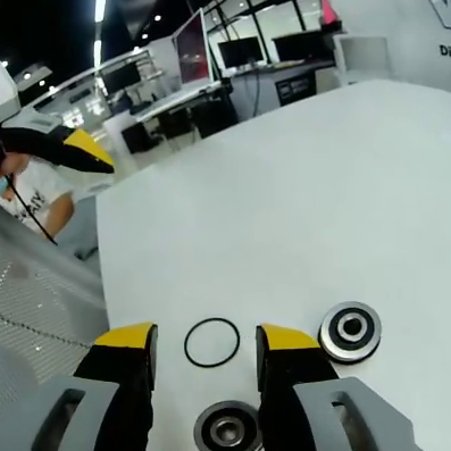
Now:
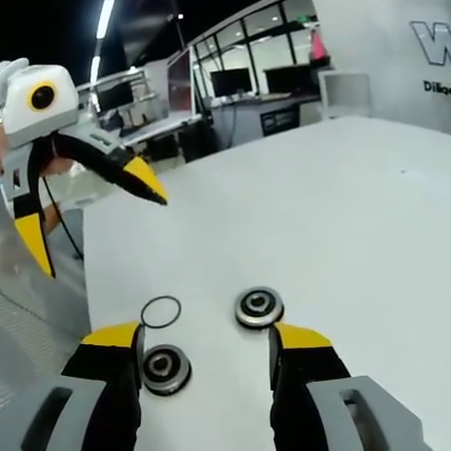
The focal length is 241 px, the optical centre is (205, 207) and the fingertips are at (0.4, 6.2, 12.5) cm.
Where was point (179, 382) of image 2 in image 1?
out of view
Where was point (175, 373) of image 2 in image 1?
[248, 444]
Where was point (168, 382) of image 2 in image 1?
out of view
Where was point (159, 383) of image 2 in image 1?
out of view
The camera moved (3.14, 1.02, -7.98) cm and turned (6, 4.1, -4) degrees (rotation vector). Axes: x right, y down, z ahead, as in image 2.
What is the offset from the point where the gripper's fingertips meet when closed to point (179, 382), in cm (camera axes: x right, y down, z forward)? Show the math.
Match in image 1: out of view, so can't triangulate
Depth by eye ≈ 14.3 cm
Right of the camera ≈ -1.9 cm
Down from the camera ≈ 12.9 cm
From the fingertips = (right, down, depth) − fingertips = (-1.9, 12.9, 14.3) − (0.4, 6.2, 12.5) = (-2.3, 6.7, 1.8) cm
Is that point where the fingertips would close? no
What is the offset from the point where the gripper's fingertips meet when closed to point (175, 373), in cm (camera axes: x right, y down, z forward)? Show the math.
Match in image 1: (248, 444)
Lens distortion: too large to triangulate
Depth by eye ≈ 14.7 cm
Right of the camera ≈ -2.2 cm
Down from the camera ≈ 12.3 cm
From the fingertips = (right, down, depth) − fingertips = (-2.2, 12.3, 14.7) − (0.4, 6.2, 12.5) = (-2.6, 6.1, 2.2) cm
Is that point where the fingertips would close? no
